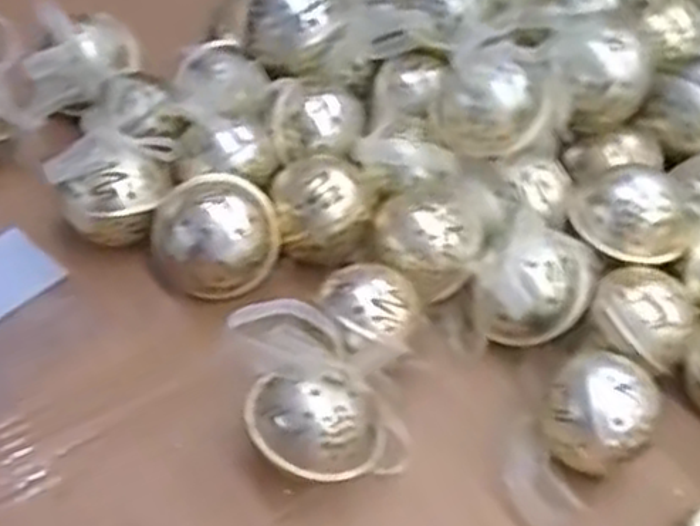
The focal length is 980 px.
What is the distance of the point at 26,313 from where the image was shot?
1.576 ft

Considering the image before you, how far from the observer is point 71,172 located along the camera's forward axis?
473mm

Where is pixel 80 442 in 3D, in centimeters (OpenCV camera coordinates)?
(-12.4, 8.3, 43.9)

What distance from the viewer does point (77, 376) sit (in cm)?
46.0

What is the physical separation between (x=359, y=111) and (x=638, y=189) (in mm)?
159

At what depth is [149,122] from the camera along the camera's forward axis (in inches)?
20.59

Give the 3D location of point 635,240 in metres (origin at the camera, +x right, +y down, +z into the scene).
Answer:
(0.141, -0.010, 0.501)

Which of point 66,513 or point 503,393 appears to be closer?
point 66,513

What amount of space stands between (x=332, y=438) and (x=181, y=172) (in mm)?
176

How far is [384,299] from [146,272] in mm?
133

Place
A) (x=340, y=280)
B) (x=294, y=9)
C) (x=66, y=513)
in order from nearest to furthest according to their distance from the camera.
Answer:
(x=66, y=513)
(x=340, y=280)
(x=294, y=9)

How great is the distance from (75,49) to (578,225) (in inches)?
11.39

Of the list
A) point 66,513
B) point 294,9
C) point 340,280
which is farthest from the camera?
point 294,9

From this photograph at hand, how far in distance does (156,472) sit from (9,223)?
0.18m

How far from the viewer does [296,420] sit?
40.8cm

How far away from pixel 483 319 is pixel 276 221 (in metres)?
0.12

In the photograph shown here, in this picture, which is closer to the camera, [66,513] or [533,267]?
[66,513]

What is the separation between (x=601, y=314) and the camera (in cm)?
49.4

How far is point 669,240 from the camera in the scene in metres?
0.51

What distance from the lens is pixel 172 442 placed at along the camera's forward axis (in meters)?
0.45

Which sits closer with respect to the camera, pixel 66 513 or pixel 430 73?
pixel 66 513

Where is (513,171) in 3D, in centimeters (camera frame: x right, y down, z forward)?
(8.4, -4.7, 52.3)

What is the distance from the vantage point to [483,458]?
46.3 cm
